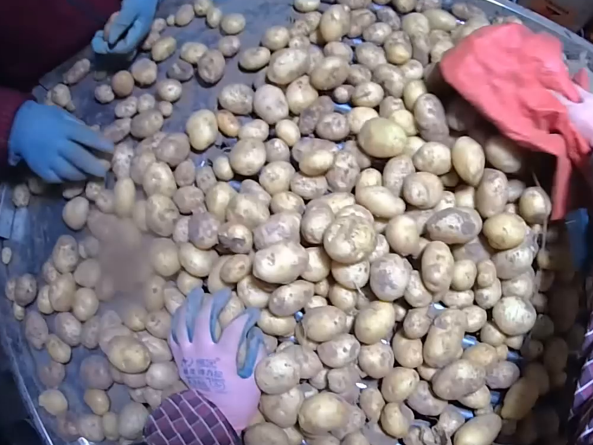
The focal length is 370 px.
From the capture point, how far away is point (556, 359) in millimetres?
338

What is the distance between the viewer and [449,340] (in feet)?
1.118

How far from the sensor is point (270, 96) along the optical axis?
1.492ft

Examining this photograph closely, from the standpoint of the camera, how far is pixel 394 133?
0.393 metres

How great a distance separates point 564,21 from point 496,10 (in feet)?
3.240

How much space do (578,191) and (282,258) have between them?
0.338m

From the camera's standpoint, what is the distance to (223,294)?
15.03 inches

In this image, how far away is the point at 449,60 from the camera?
13.53 inches

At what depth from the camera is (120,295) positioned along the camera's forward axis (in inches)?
17.75

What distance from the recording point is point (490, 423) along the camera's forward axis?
314 mm

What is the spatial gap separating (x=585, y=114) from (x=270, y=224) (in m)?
0.360

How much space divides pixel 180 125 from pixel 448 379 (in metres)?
0.498

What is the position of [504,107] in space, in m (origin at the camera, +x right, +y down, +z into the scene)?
(0.211, -0.128, 0.324)

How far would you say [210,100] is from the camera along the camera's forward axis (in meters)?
0.521

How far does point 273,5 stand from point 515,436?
0.734 meters

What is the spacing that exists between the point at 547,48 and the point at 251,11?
18.05 inches

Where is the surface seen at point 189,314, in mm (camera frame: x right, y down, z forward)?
(-113, 91, 357)

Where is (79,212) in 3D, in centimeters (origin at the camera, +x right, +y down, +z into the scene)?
(-32.7, -2.2, 47.4)
